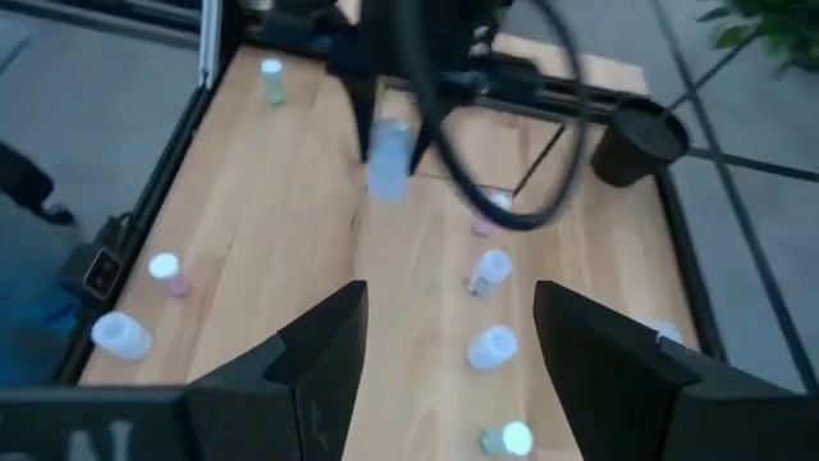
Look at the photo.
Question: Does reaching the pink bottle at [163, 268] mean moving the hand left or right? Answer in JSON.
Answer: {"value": "left"}

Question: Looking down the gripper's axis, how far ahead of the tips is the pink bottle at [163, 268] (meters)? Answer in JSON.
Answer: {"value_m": 0.274}

